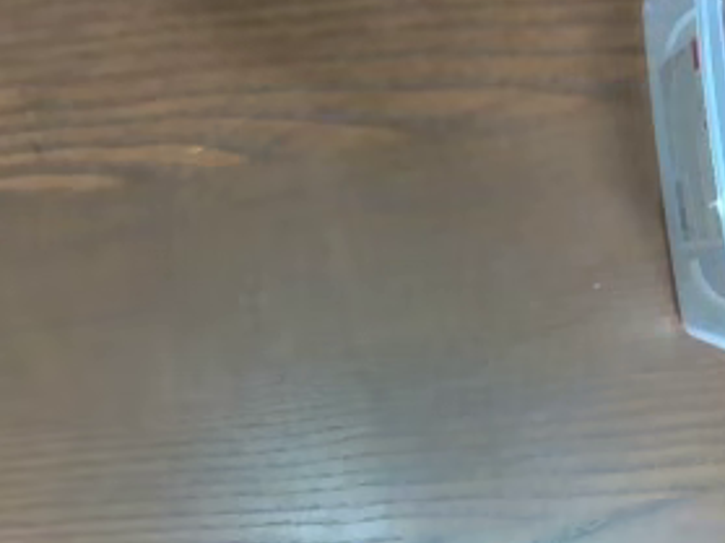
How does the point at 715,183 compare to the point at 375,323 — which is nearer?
the point at 715,183

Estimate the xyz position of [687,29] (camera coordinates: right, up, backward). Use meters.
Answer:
(0.123, 0.092, -0.320)

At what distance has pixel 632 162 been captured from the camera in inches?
15.53

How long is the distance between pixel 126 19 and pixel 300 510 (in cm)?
24.6

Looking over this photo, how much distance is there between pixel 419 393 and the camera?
39.5cm

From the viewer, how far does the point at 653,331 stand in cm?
39.5

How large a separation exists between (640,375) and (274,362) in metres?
0.17

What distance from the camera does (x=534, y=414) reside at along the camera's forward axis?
39.5 centimetres

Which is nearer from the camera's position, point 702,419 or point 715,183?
point 715,183

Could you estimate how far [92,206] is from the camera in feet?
1.29

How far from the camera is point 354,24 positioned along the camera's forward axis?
1.294ft

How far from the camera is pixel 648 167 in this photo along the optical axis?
0.39m

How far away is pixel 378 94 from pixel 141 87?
0.11 meters

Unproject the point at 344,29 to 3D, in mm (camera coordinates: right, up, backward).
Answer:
(-9, 115, -394)

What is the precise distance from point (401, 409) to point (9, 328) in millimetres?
188

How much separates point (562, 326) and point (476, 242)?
0.06 metres

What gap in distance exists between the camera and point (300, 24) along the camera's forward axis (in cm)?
39.4

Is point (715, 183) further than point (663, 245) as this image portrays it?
No

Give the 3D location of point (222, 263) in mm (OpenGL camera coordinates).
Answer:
(-66, 4, -395)

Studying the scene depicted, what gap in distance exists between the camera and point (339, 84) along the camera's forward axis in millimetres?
394

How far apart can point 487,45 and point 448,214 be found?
0.08 meters
